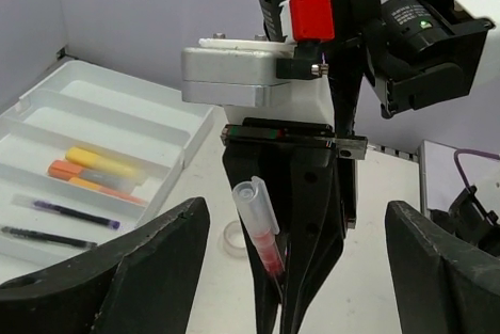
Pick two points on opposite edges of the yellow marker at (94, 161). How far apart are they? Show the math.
Physical span ≈ 11.6 cm
Opposite edges: (67, 152), (145, 178)
Span in pixels = √((145 - 67)² + (178 - 152)²) = 82 px
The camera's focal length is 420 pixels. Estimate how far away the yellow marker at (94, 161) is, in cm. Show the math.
Depth = focal length · physical span / span in pixels = 420 · 11.6 / 82 = 59.4 cm
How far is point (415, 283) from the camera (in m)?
0.107
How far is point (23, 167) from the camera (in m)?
0.587
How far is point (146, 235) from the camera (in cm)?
10.6
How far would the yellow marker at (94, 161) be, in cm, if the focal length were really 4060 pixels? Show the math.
Depth = focal length · physical span / span in pixels = 4060 · 11.6 / 82 = 574.3 cm
